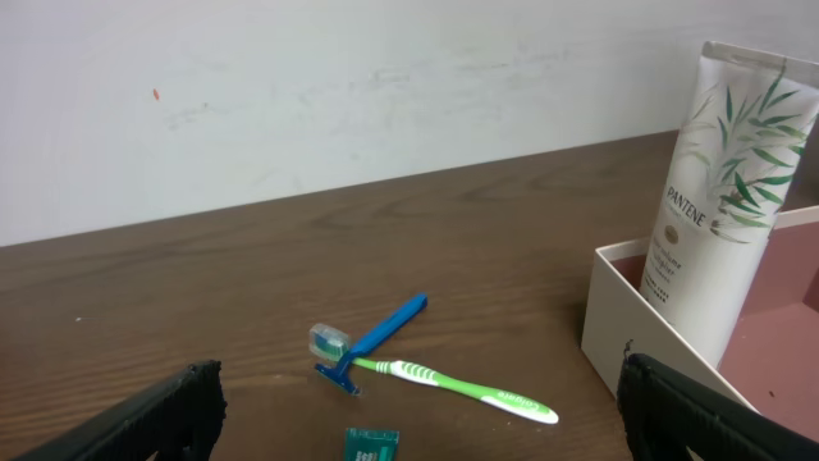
[request] For the white Pantene tube to switch to the other side of the gripper, must it move left or right in the camera's view?
A. right
B. left
[reply] B. left
[request] Seen from the wrist camera, if the white Pantene tube were carried over to a box held by the gripper, which way would the white Pantene tube move, right or left?
A. left
B. right
[reply] A. left
